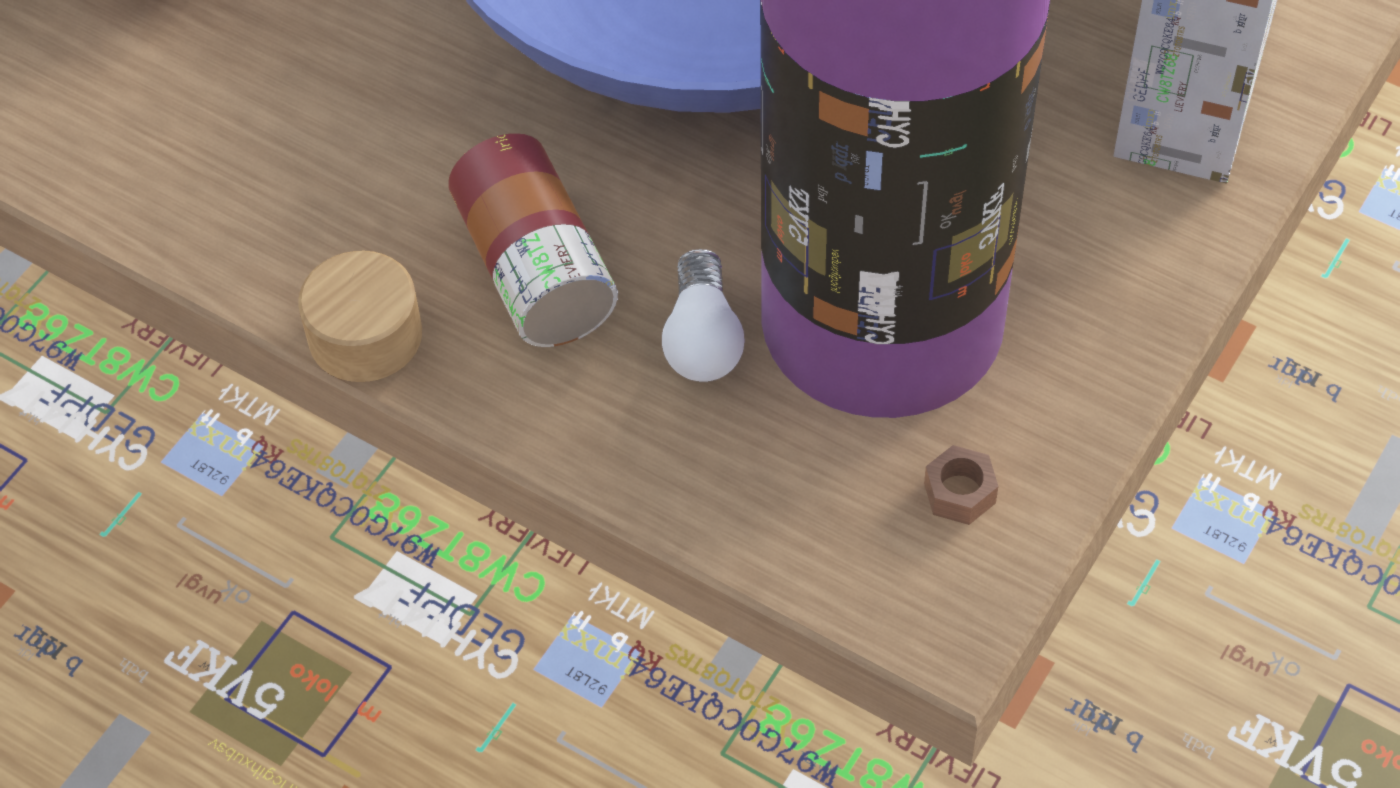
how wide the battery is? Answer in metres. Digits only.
0.032
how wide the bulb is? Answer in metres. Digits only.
0.021
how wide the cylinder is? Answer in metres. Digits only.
0.035
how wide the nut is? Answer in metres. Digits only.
0.021
